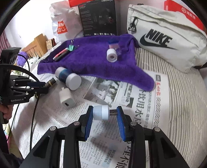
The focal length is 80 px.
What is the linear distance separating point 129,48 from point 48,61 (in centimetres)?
31.0

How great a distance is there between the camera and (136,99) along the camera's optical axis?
0.144m

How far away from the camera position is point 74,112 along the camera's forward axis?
142mm

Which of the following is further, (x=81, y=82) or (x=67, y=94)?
(x=81, y=82)

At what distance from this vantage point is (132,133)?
2.43 inches

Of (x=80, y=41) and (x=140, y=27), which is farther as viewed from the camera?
(x=80, y=41)

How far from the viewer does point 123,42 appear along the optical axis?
274mm

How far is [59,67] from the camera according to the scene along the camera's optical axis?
0.206 meters

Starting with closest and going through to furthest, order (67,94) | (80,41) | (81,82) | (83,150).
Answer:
(83,150)
(67,94)
(81,82)
(80,41)

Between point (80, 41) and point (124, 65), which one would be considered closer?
point (124, 65)

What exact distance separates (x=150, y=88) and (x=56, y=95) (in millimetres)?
213

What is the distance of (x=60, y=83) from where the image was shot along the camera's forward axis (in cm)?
20.1

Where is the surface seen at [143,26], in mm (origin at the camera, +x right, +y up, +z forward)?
(139, 208, 208)

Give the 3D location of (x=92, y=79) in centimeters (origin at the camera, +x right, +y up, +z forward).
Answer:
(-2.8, 1.1, 19.5)

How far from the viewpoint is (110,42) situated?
0.248 meters

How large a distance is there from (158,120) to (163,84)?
0.280 feet

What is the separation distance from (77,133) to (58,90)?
154 mm

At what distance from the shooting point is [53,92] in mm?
183

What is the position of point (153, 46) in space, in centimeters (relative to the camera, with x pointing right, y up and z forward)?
(17.5, 13.2, 22.0)

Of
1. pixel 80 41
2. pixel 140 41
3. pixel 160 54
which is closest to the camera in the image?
pixel 160 54

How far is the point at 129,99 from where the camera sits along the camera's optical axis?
0.483ft

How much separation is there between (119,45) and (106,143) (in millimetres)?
299

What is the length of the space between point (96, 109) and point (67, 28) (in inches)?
18.55
